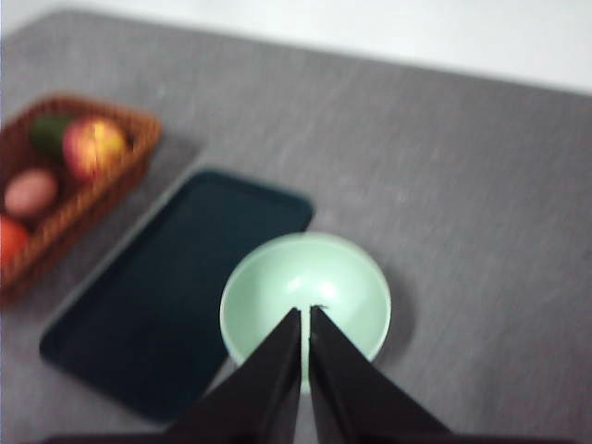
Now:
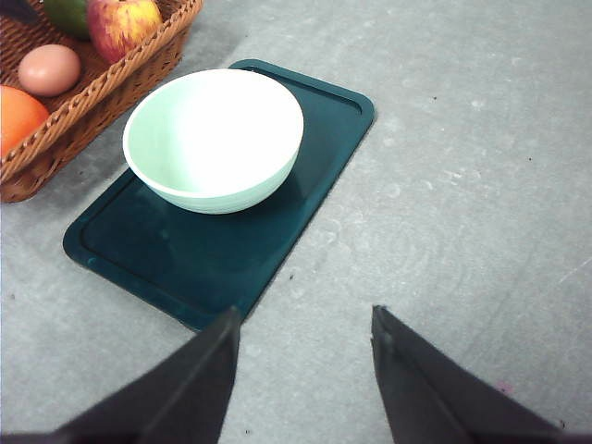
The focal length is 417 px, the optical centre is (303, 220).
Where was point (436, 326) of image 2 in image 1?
hidden
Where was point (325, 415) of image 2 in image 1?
out of view
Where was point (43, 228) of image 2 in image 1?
[22, 332]
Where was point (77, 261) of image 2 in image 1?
[49, 363]
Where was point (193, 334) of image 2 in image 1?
[146, 426]
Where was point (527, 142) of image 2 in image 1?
[440, 232]
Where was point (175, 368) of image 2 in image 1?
on the gripper
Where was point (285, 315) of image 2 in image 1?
hidden
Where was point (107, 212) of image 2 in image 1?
[78, 316]
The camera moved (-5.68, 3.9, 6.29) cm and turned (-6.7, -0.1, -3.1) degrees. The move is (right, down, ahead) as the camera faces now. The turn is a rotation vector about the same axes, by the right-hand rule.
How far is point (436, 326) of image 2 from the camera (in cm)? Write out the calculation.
In image 1: hidden, so can't triangulate
Depth by eye ~ 29.3 cm
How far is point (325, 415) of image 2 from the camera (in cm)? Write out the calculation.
In image 1: out of view, so can't triangulate
Depth by eye ~ 26.3 cm
